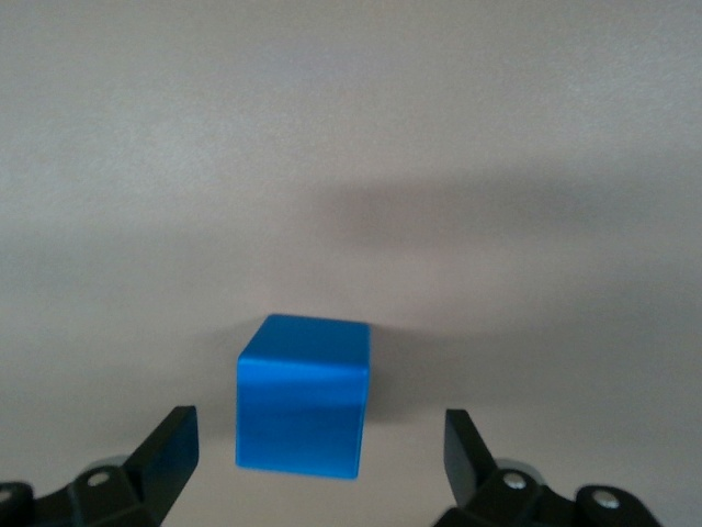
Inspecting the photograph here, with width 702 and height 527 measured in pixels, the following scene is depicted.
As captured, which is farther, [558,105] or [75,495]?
[558,105]

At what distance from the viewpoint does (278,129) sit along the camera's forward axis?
183 millimetres

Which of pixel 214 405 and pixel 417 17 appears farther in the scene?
pixel 214 405

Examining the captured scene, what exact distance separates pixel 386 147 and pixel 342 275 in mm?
60

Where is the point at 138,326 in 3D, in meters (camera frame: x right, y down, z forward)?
(-0.105, 0.030, 0.206)

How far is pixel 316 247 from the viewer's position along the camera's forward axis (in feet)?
0.64

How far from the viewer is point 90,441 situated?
22.1 centimetres

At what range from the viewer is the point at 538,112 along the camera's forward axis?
177mm

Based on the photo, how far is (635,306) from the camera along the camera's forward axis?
19.4 cm

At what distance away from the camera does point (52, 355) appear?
211mm

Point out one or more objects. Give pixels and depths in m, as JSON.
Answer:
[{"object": "blue block", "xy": [304, 396], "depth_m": 0.157}]

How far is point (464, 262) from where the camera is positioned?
0.19 m

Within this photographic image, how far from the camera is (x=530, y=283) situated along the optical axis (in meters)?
0.19

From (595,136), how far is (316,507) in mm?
225

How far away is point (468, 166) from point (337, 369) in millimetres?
102

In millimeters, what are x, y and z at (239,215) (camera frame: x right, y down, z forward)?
(-52, -22, 192)

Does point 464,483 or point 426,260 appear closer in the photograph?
point 464,483

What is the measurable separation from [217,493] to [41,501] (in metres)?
0.14
